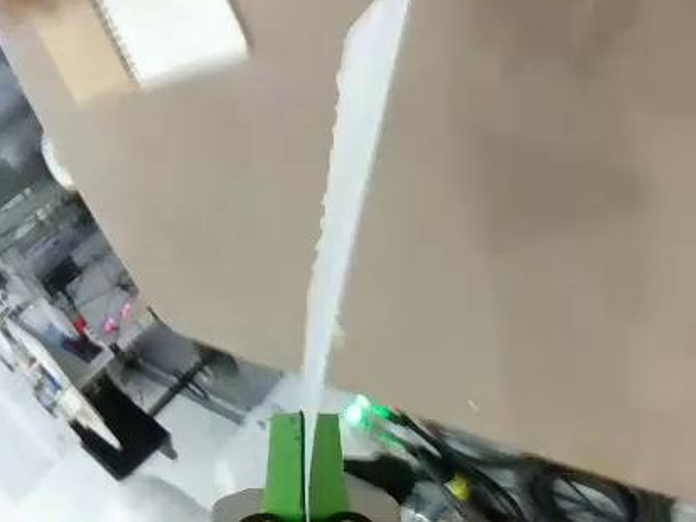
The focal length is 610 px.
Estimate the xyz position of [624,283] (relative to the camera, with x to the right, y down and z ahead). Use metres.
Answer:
(0.148, 0.010, 0.307)

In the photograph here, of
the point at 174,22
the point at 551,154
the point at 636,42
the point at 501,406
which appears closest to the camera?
the point at 636,42

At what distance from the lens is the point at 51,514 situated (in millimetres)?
2147

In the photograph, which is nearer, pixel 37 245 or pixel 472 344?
pixel 472 344

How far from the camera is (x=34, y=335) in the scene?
2051 mm

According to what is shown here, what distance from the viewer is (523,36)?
256 millimetres

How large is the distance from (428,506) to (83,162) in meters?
0.756

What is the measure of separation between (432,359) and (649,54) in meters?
0.299

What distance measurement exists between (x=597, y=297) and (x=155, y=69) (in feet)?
1.143

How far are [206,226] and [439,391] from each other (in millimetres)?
254

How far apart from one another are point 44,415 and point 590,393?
218.8 centimetres

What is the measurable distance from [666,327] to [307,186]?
25.1cm

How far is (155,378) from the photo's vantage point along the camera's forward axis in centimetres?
318.7

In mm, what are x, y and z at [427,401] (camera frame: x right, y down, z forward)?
(68, 120, 511)

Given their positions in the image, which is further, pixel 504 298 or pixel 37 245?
pixel 37 245

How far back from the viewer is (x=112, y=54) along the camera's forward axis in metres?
0.459

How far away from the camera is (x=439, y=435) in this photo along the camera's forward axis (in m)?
0.800

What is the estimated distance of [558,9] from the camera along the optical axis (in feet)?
0.776

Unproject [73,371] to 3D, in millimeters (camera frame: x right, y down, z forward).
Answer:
(-1032, 398, 2115)

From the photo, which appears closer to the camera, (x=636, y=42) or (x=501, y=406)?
(x=636, y=42)

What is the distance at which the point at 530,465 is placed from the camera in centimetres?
70.8

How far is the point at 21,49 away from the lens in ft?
1.844

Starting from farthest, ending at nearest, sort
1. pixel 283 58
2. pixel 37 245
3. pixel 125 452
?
pixel 125 452 → pixel 37 245 → pixel 283 58
